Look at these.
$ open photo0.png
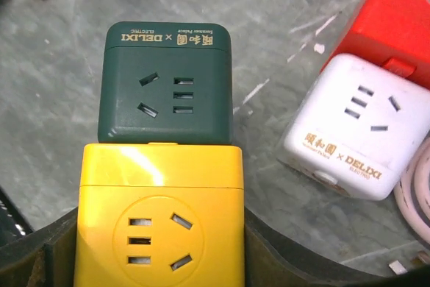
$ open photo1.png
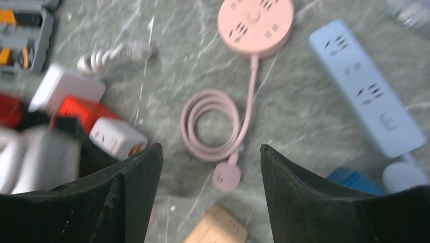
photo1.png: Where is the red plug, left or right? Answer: Left.
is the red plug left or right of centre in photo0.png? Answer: Right.
